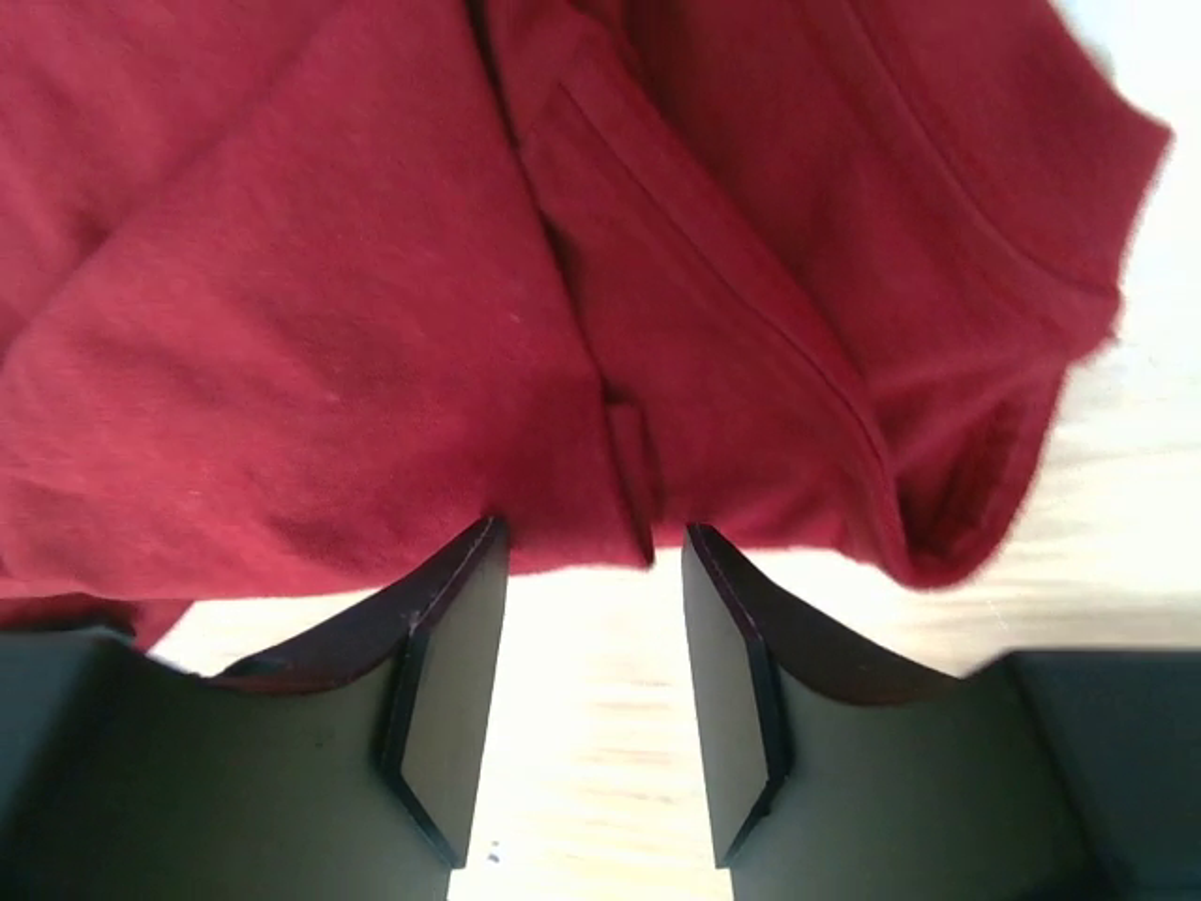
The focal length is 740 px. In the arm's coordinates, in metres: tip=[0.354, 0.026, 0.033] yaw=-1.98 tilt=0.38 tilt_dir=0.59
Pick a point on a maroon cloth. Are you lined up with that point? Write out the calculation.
Maroon cloth: at (368, 273)
Going straight down, the gripper lands at: (591, 534)
Error right in the image: about -0.040 m
Error up in the image: about 0.052 m
Image right, in the arm's axes = (cos(yaw), sin(yaw)) = (cos(-1.98), sin(-1.98)) = (-0.398, -0.917)
Image up, in the arm's axes = (-sin(yaw), cos(yaw)) = (0.917, -0.398)
Move = error right * image right + error up * image up = -0.040 * (-0.398, -0.917) + 0.052 * (0.917, -0.398) = (0.064, 0.016) m
Goal = tip + move = (0.354, 0.026) + (0.064, 0.016) = (0.418, 0.042) m
Distance to move = sqrt(0.064^2 + 0.016^2) = 0.066 m
Lined up (within 0.02 m)? 0.066 >= 0.02, so no
